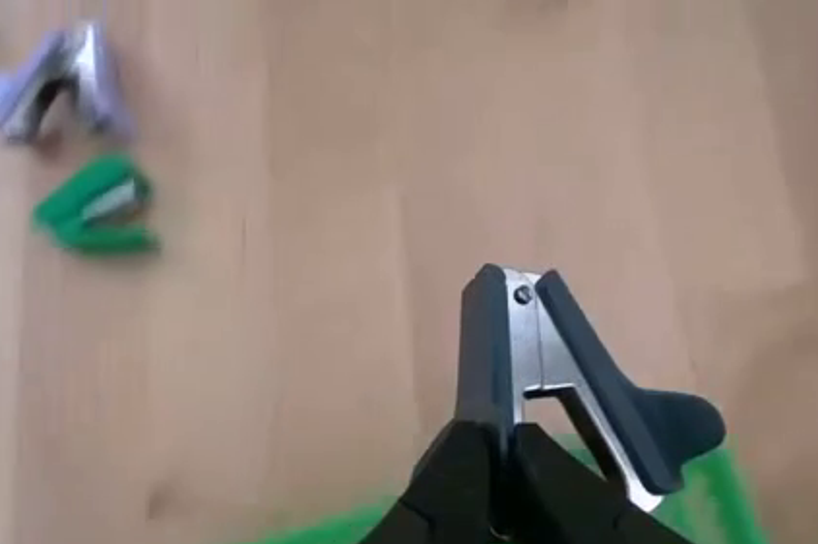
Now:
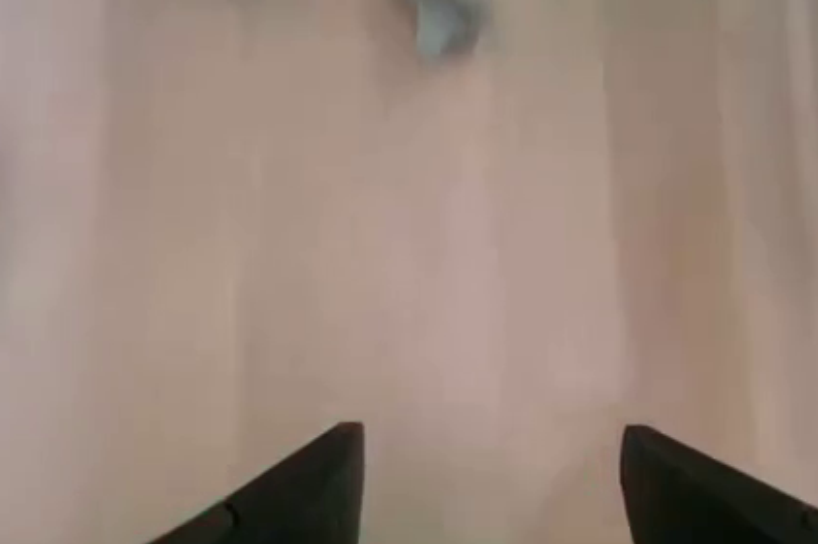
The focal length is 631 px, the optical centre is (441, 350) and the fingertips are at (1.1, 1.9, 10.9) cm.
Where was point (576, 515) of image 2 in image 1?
[765, 406]
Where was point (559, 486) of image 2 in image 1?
[741, 377]
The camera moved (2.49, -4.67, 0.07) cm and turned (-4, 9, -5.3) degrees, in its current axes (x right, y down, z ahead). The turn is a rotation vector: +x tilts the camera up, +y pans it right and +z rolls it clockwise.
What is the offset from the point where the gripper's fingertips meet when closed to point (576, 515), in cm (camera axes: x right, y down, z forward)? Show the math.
Match in image 1: (765, 406)
Lens distortion: small
With the camera's turn undone = (765, 406) rotated by (4, -9, 5.3) degrees = (643, 383)
Parallax in y = 383 − 515 = -132 px
Pixels from centre = 383 − 350 = 33 px
Depth = (focal length × move down − pixels from centre × move ahead) / parallax = (631 × (-4.67) − 33 × 0.07) / (-132) = (-2946.77 − 2.31) / (-132) = -2949.08 / (-132) = 22.3 cm
Right of the camera = (x − centre x) × depth / focal length = (576 − 441) × 22.3 / 631 = 4.8 cm
Down from the camera = (y − centre y) × depth / focal length = (515 − 350) × 22.3 / 631 = 5.8 cm
Offset = (right, down, depth) − fingertips = (4.8, 5.8, 22.3) − (1.1, 1.9, 10.9) = (3.7, 3.9, 11.4) cm
Between the fingers? no
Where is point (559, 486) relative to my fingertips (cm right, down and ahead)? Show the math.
Match in image 1: (741, 377)
Lens distortion: small
With the camera's turn undone = (741, 377) rotated by (4, -9, 5.3) degrees = (625, 354)
Parallax in y = 354 − 486 = -132 px
Pixels from centre = 354 − 350 = 4 px
Depth = (focal length × move down − pixels from centre × move ahead) / parallax = (631 × (-4.67) − 4 × 0.07) / (-132) = (-2946.77 − 0.28) / (-132) = -2947.05 / (-132) = 22.3 cm
Right of the camera = (x − centre x) × depth / focal length = (559 − 441) × 22.3 / 631 = 4.2 cm
Down from the camera = (y − centre y) × depth / focal length = (486 − 350) × 22.3 / 631 = 4.8 cm
Offset = (right, down, depth) − fingertips = (4.2, 4.8, 22.3) − (1.1, 1.9, 10.9) = (3.1, 2.9, 11.4) cm
Between the fingers? no
